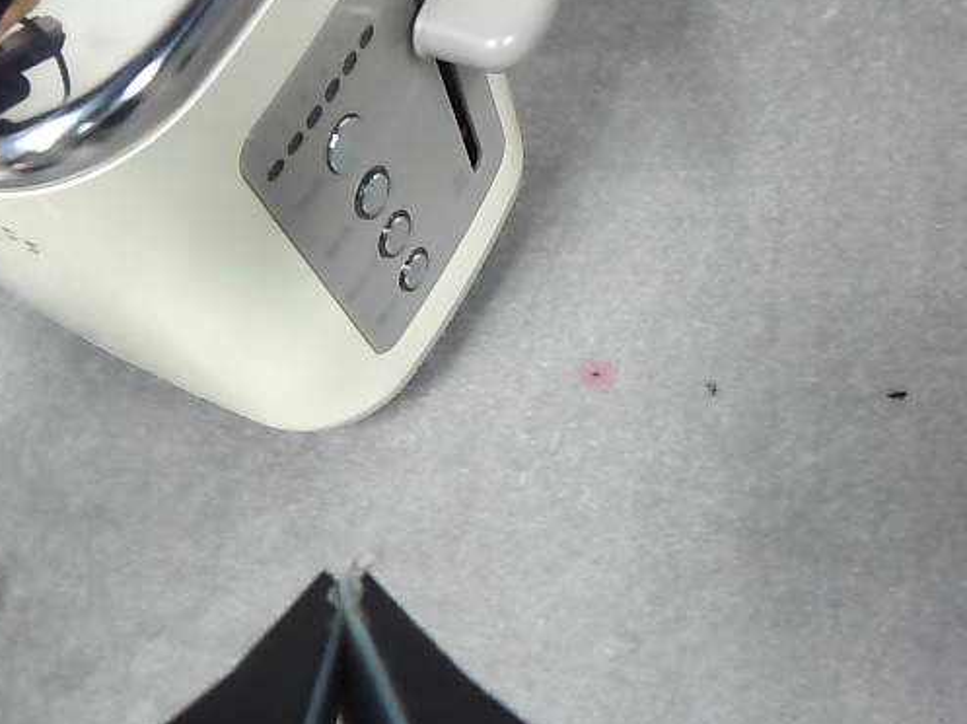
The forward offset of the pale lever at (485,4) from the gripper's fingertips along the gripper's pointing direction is 10.2 cm.
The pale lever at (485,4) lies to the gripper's right.
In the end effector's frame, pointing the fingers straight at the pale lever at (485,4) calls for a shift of 2.9 cm to the right and 8.8 cm up.
